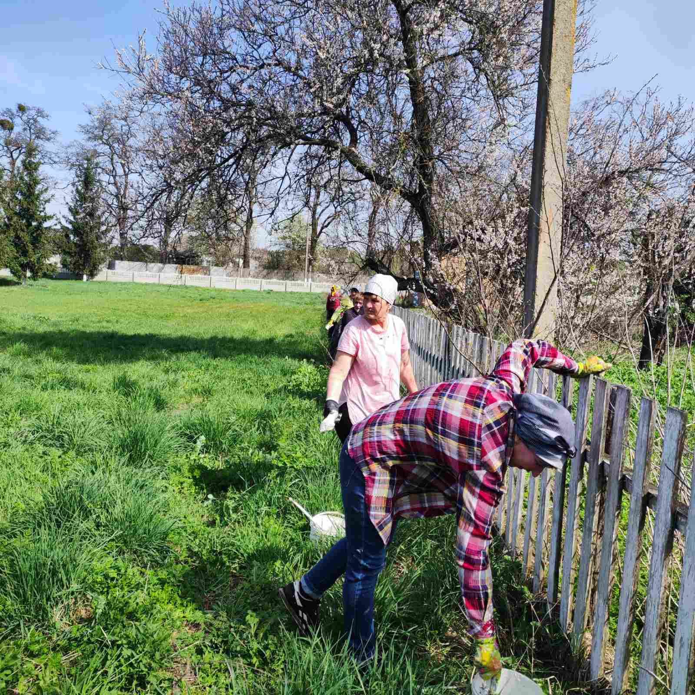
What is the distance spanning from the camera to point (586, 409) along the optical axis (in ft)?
8.23

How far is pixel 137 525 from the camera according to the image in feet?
10.5

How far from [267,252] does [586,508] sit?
53.4 metres

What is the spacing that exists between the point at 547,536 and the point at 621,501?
0.98m

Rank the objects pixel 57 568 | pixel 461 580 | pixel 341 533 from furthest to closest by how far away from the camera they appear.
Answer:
pixel 341 533 > pixel 57 568 > pixel 461 580

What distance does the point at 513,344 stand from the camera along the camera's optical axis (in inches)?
97.2

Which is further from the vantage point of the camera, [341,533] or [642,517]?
[341,533]

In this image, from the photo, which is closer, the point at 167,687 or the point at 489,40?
the point at 167,687

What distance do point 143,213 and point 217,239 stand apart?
1.51 m

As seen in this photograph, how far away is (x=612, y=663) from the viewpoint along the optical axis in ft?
8.09

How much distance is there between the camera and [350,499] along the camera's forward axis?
2.20 metres

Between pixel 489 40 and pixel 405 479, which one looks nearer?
pixel 405 479

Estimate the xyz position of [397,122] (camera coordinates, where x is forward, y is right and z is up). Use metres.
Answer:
(7.24, 0.63, 2.81)

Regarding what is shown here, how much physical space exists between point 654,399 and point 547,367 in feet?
1.76

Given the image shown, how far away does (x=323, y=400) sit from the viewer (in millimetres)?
6480

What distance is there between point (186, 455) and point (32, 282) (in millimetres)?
38985

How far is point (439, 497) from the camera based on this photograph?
2.21 m

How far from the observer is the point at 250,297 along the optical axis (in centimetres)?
3172

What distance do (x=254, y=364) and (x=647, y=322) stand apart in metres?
6.50

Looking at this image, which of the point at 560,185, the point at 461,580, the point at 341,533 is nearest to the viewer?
the point at 461,580

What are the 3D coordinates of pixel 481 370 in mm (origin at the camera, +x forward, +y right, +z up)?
(3887, 902, -153)

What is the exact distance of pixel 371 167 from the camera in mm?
7906

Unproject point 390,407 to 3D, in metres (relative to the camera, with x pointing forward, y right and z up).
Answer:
(2.21, 0.16, -0.23)
